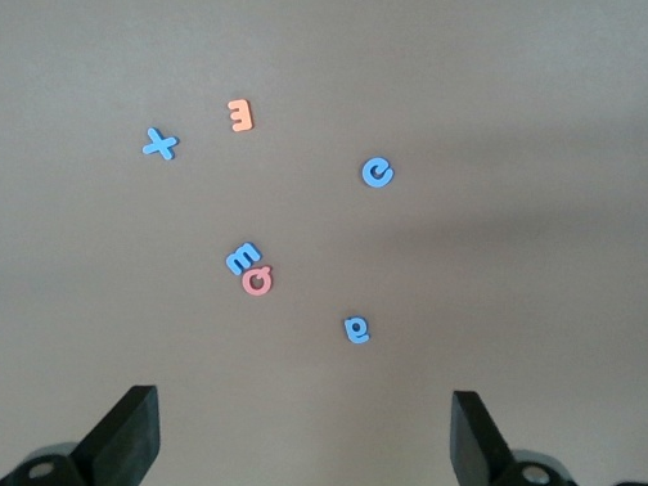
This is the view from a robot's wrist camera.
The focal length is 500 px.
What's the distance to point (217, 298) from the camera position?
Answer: approx. 59.2 cm
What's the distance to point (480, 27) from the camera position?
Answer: approx. 50.6 cm
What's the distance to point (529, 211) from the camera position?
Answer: approx. 55.6 cm
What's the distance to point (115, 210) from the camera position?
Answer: approx. 56.5 cm
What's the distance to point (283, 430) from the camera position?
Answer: approx. 63.7 cm
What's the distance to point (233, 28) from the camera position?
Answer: approx. 51.1 cm
